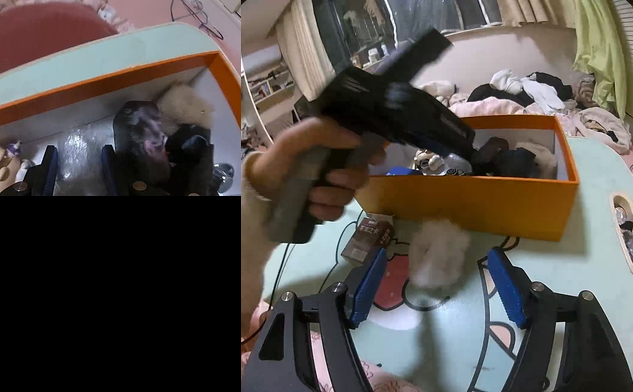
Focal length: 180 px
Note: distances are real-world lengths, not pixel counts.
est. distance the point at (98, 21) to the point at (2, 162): 20.9 cm
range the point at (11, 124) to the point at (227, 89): 14.9 cm
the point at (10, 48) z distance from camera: 16.7 cm
